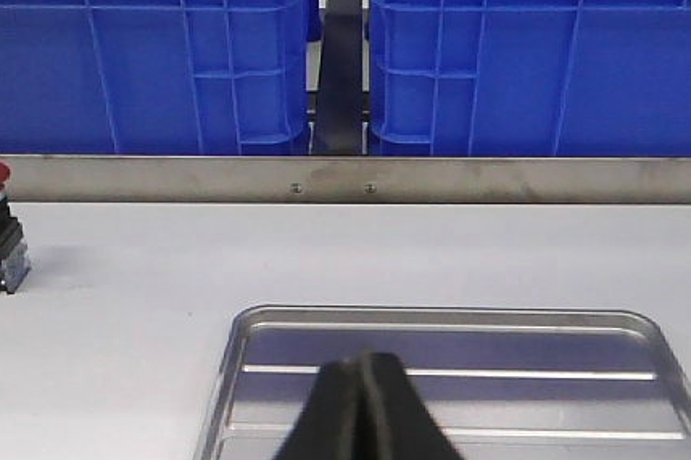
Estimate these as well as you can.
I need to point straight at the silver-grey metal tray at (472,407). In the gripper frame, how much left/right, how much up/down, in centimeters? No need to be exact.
6 centimeters right / 16 centimeters down
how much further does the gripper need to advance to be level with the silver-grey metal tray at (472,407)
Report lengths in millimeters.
234 millimeters
